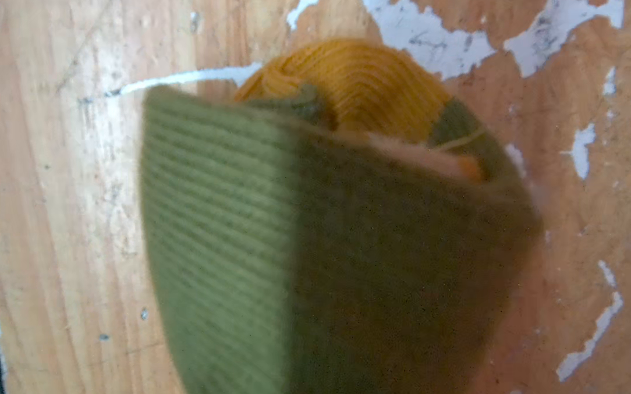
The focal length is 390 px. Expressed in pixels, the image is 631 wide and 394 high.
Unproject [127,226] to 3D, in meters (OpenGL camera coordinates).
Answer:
(-0.049, -0.007, -0.100)

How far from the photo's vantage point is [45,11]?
0.082 meters

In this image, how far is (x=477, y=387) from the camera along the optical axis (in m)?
0.131

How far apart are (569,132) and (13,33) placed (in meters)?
0.142

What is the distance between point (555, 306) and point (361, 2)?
102 mm

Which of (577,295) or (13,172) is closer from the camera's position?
(13,172)

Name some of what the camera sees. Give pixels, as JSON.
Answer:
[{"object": "olive sock", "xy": [325, 247]}]

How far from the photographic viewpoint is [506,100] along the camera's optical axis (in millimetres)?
104

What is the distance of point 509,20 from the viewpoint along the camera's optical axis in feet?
0.322

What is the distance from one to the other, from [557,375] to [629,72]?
8.9cm

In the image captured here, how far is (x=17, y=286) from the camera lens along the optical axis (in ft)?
0.329

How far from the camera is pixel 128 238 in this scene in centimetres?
10.1

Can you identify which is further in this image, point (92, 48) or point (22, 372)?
point (22, 372)

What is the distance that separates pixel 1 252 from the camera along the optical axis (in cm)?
9.7

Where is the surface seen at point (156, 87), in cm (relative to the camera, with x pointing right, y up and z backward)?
(-3.5, 2.3, -8.2)

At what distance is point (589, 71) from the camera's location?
0.345 feet

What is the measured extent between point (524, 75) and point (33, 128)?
0.406 feet

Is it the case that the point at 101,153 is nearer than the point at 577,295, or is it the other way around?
the point at 101,153
